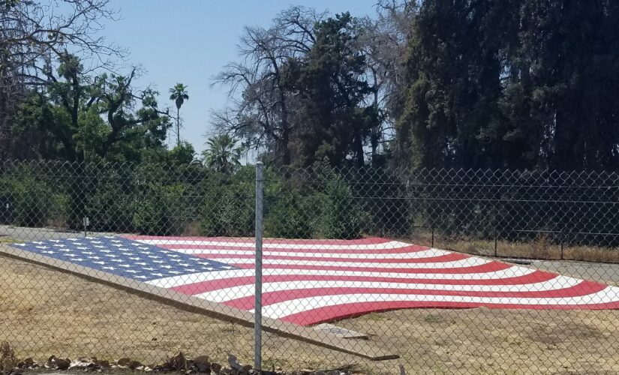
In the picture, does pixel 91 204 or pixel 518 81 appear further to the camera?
pixel 518 81

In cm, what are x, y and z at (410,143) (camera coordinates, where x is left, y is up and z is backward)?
(-423, 185, -3281)

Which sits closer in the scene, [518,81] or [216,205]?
[216,205]

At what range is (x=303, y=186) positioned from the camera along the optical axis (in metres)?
9.06

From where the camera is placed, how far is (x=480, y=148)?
29391mm

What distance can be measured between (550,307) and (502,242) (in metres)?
6.46

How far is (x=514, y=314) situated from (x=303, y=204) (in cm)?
319

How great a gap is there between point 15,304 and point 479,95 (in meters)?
23.5

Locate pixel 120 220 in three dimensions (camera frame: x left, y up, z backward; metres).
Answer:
(2.33, -0.41, -9.62)

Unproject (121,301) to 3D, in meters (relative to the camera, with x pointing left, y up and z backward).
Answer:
(2.17, -1.32, -9.03)

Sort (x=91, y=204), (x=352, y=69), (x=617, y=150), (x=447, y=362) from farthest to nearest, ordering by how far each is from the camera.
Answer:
1. (x=352, y=69)
2. (x=617, y=150)
3. (x=91, y=204)
4. (x=447, y=362)

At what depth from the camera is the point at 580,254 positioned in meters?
14.9

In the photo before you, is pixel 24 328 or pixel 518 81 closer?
pixel 24 328

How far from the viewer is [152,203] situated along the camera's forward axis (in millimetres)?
9320

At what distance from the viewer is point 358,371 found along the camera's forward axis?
19.9ft

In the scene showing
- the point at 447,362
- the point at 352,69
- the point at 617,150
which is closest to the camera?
the point at 447,362

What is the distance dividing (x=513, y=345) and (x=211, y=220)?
13.3 feet

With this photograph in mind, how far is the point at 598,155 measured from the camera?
2725 cm

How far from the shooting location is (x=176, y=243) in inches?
589

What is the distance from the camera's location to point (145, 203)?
31.0 ft

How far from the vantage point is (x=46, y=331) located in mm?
7617

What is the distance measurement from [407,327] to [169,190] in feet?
10.1

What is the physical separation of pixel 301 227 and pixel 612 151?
21.7 meters
